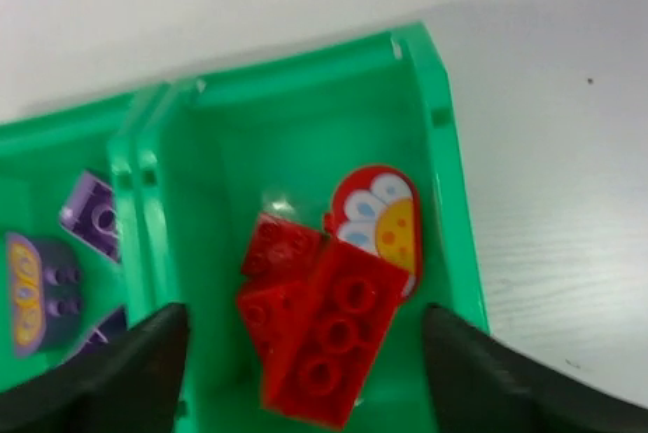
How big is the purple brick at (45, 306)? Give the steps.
True size ≈ 5.6 cm
Endpoints: (41, 236), (48, 348)
Apparent size = √((48 - 41)² + (348 - 236)²) = 112 px
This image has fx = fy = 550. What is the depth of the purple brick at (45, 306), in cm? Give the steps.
Depth = focal length · true size / apparent size = 550 · 5.6 / 112 = 27.5 cm
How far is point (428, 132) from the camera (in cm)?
19.3
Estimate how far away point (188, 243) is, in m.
0.222
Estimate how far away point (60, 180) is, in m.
0.299
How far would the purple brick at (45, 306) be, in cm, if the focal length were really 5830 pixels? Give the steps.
Depth = focal length · true size / apparent size = 5830 · 5.6 / 112 = 291.5 cm
